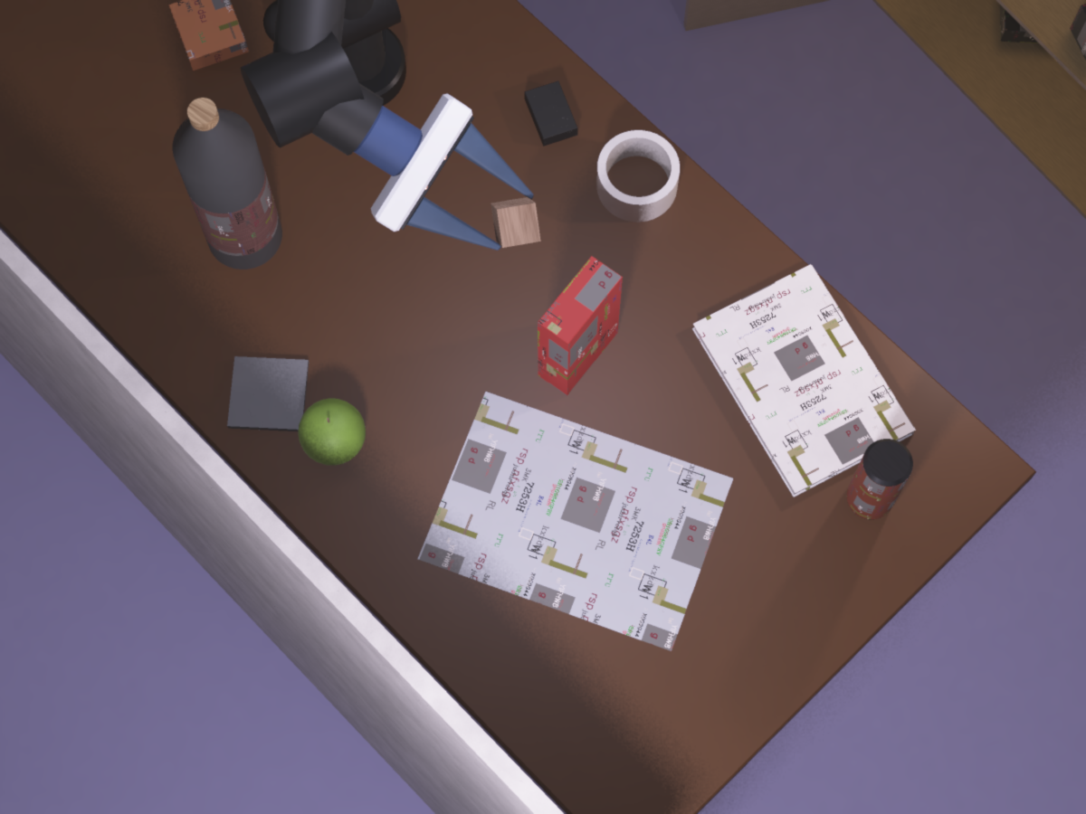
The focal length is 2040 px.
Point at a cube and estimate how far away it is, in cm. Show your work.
Pixel: (515, 222)
Opposite edges: (512, 200), (519, 244)
Size in pixels = sqrt((519 - 512)^2 + (244 - 200)^2) = 45 px
Actual size: about 4.3 cm
Depth = focal length * actual size / size in pixels = 2040 * 4.3 / 45 = 194.9 cm
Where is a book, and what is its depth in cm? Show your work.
Pixel: (802, 379)
Opposite edges: (752, 294), (855, 464)
Size in pixels = sqrt((855 - 752)^2 + (464 - 294)^2) = 199 px
Actual size: about 23.0 cm
Depth = focal length * actual size / size in pixels = 2040 * 23.0 / 199 = 235.8 cm
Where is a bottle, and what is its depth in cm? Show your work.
Pixel: (227, 185)
Opposite edges: (189, 197), (263, 168)
Size in pixels = sqrt((263 - 189)^2 + (197 - 168)^2) = 79 px
Actual size: about 8.6 cm
Depth = focal length * actual size / size in pixels = 2040 * 8.6 / 79 = 222.1 cm
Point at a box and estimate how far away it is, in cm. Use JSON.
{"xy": [578, 326], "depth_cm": 217.1}
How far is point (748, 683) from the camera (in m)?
2.213
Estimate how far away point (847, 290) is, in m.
3.383
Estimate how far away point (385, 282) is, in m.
2.369
